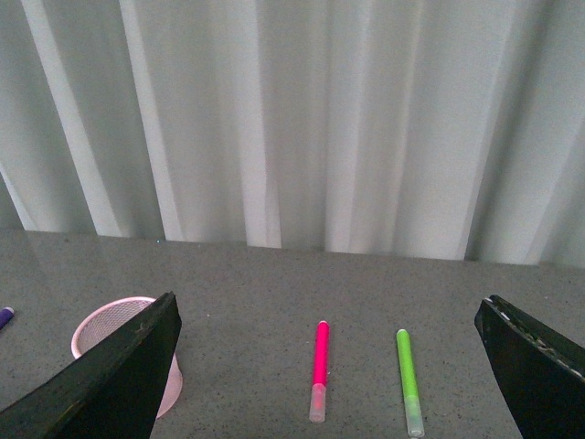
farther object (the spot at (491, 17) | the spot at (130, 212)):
The spot at (130, 212).
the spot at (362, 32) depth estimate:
19 inches.
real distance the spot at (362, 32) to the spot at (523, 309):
17 inches.
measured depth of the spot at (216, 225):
27 inches.
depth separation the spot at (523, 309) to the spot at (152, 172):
6 inches.
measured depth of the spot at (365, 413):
15 inches.
